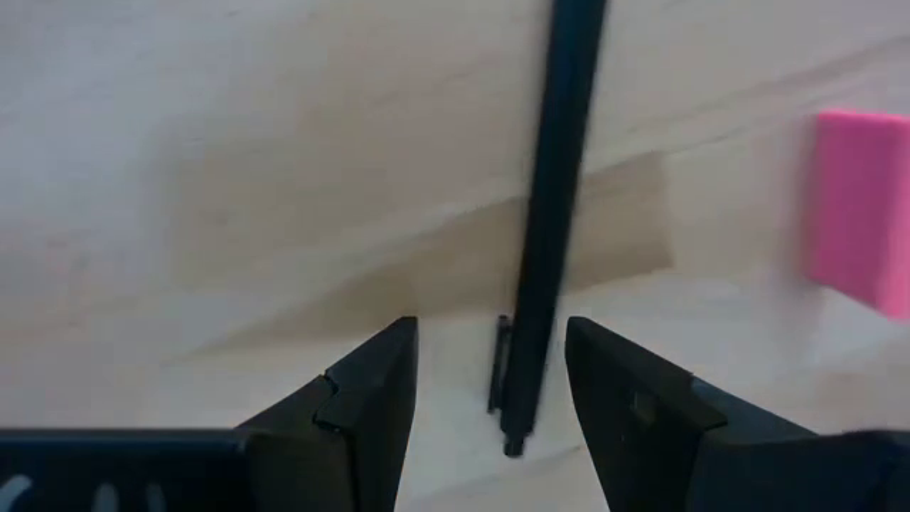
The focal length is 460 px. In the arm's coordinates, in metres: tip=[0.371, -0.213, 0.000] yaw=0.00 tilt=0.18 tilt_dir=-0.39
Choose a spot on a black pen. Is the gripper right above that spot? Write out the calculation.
Black pen: at (548, 214)
Spot straight below the gripper: (490, 318)
Gap right in the image ≈ 0.011 m
Gap up in the image ≈ 0.029 m
Image right, in the arm's axes = (cos(yaw), sin(yaw)) = (cos(0.00), sin(0.00)) = (1.000, 0.000)
Image up, in the arm's axes = (-sin(yaw), cos(yaw)) = (0.000, 1.000)
Move = gap right × image right + gap up × image up = 0.011 × (1.000, 0.000) + 0.029 × (0.000, 1.000) = (0.011, 0.029) m
New position = tip + move = (0.371, -0.213) + (0.011, 0.029) = (0.382, -0.184) m
Length of the move = √(0.011² + 0.029²) = 0.031 m
Lined up (within 0.02 m)? 0.031 ≥ 0.02, so no
